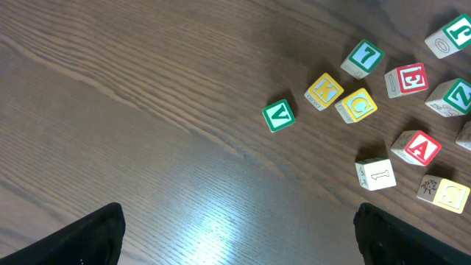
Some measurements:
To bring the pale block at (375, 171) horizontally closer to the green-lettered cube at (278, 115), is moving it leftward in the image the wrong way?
no
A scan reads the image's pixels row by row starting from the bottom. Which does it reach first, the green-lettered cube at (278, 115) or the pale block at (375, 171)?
the pale block
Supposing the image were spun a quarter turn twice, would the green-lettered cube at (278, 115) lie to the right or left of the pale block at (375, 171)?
right
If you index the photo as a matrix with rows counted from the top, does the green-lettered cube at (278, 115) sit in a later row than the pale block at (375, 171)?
no
